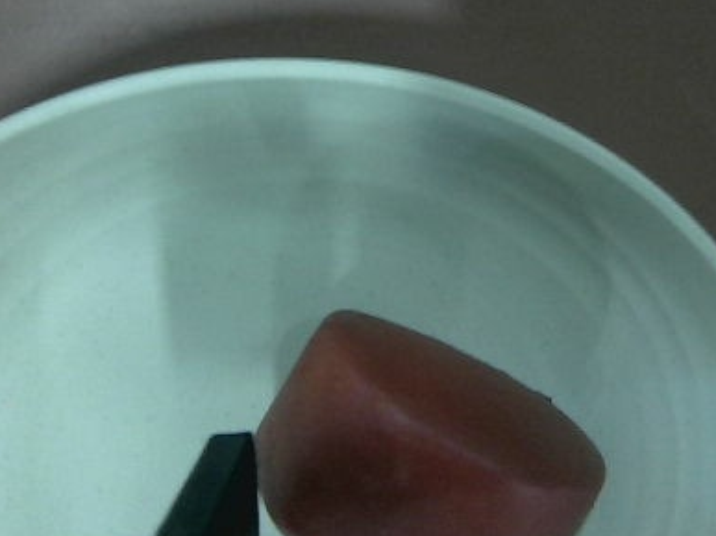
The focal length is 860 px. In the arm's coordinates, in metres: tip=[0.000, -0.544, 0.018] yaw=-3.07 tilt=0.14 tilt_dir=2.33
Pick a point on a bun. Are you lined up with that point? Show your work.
Bun: pixel (430, 464)
Going straight down, the gripper lands at: (510, 453)
Gap right in the picture ≈ -0.016 m
Gap up in the picture ≈ 0.010 m
Picture right, in the arm's axes = (cos(yaw), sin(yaw)) = (cos(-3.07), sin(-3.07)) = (-0.997, -0.072)
Picture up, in the arm's axes = (-sin(yaw), cos(yaw)) = (0.072, -0.997)
Move = gap right × picture right + gap up × picture up = -0.016 × (-0.997, -0.072) + 0.010 × (0.072, -0.997) = (0.017, -0.009) m
New position = tip + move = (0.000, -0.544) + (0.017, -0.009) = (0.017, -0.553) m
Distance to move = √(0.017² + (-0.009)²) = 0.019 m
Lined up (within 0.02 m)? 0.019 < 0.02, so yes
